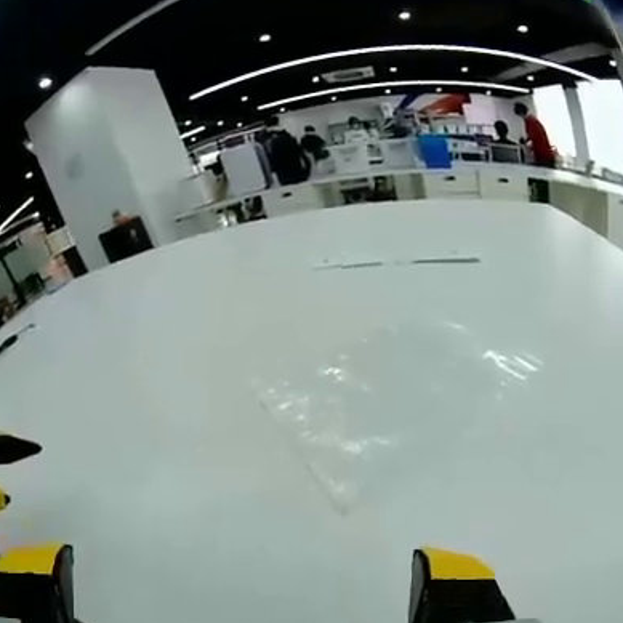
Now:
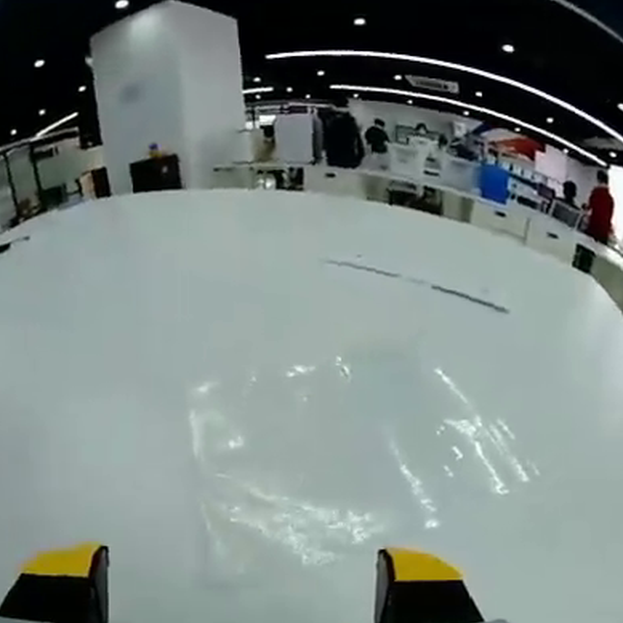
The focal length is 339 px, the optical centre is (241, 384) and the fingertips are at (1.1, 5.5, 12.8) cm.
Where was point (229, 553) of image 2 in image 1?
[344, 485]
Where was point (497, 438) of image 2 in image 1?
[524, 364]
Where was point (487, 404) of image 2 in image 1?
[500, 339]
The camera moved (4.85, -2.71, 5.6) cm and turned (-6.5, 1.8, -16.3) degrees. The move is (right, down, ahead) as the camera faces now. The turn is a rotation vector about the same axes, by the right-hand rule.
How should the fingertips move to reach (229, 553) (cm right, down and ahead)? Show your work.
In image 1: (344, 485)
Lens distortion: noticeable, but triangulation still works here
With the camera's turn undone = (344, 485) rotated by (6.5, -1.8, 16.3) degrees = (304, 466)
Disparity in y = 466 − 553 = -87 px
Pixels from centre = 466 − 384 = 82 px
Depth = (focal length × move down − pixels from centre × move ahead) ÷ disparity = (339 × (-2.71) − 82 × 5.6) ÷ (-87) = (-918.69 − 459.2) ÷ (-87) = -1377.89 ÷ (-87) = 15.8 cm
Right of the camera ≈ -0.6 cm
Down from the camera ≈ 8.6 cm
From the fingertips = (right, down, depth) − fingertips = (-0.6, 8.6, 15.8) − (1.1, 5.5, 12.8) = (-1.7, 3.1, 3.0) cm
Would the fingertips close on that exact spot? no
